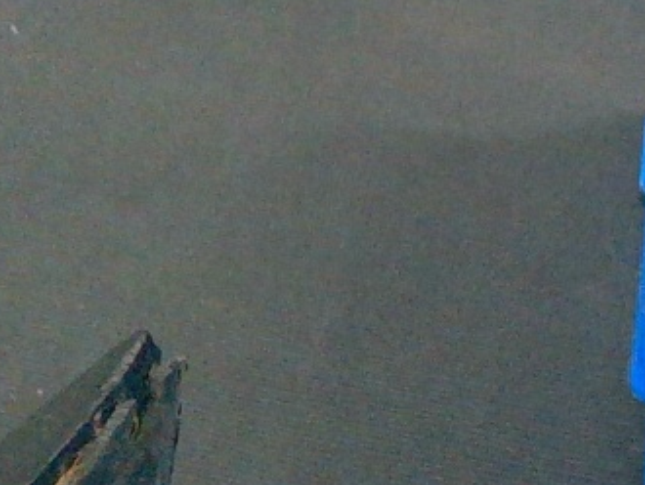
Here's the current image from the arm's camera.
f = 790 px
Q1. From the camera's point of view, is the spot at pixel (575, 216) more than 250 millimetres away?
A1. yes

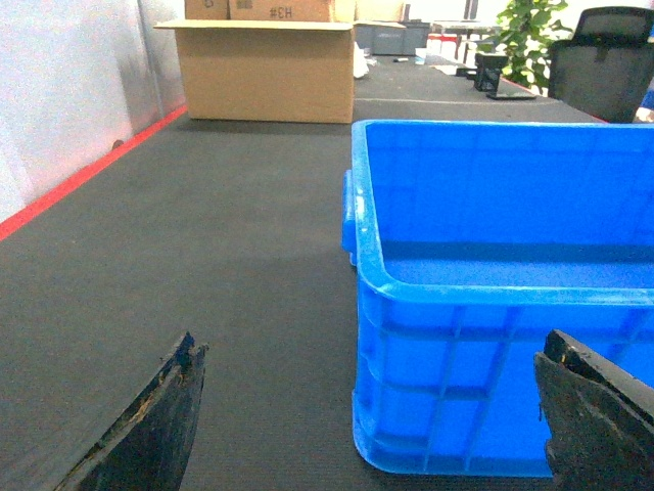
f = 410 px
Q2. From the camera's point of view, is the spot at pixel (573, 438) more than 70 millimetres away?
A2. yes

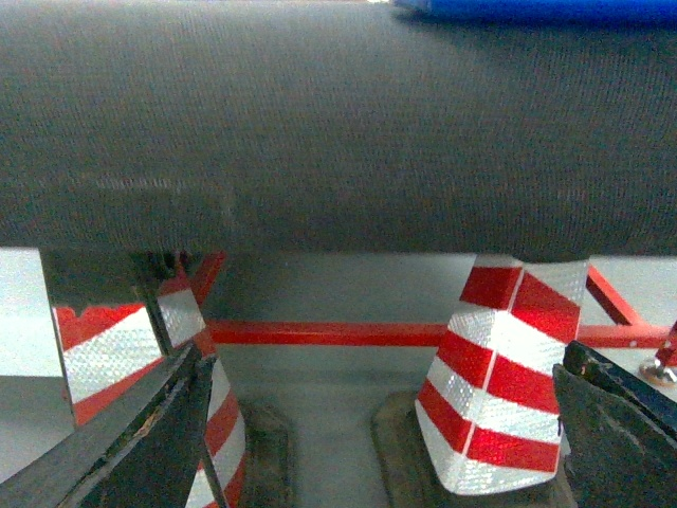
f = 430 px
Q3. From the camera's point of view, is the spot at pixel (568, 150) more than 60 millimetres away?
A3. yes

